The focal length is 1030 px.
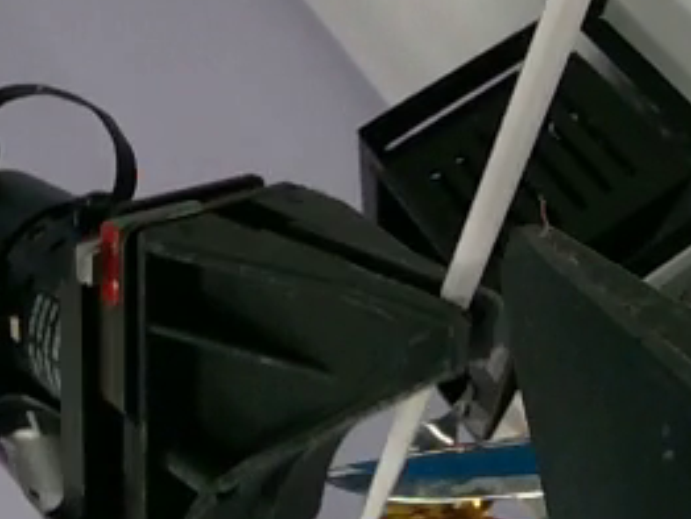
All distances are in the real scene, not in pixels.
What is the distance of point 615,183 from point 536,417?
300 millimetres

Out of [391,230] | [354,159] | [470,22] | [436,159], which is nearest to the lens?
[436,159]

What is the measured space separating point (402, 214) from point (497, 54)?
0.287 ft

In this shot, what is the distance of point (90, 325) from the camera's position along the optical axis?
0.260 meters

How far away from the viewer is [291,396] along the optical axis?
233 millimetres

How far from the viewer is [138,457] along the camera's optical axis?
0.260 meters

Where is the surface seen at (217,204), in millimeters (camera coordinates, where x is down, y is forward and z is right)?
(-14, 259, -32)

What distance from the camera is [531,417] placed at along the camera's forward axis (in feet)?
0.468

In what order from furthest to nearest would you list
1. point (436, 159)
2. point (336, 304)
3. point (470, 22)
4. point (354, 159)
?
point (354, 159) > point (470, 22) > point (436, 159) > point (336, 304)

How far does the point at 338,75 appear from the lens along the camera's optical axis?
2.756 ft

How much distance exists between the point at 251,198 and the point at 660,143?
0.767 ft

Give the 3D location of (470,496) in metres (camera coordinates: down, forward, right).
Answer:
(0.104, 0.481, 0.054)

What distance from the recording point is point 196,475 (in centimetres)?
25.5

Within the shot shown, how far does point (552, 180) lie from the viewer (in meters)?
0.432

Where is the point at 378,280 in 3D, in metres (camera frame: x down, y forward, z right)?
(0.004, 0.222, 0.007)

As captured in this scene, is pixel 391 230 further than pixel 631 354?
Yes

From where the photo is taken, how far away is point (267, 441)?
0.794 ft

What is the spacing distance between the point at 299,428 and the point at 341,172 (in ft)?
1.917

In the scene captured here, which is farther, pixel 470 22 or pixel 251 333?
pixel 470 22

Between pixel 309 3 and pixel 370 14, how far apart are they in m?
0.128

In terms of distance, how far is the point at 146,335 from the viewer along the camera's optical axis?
0.806 ft

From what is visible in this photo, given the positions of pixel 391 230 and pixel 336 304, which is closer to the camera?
pixel 336 304
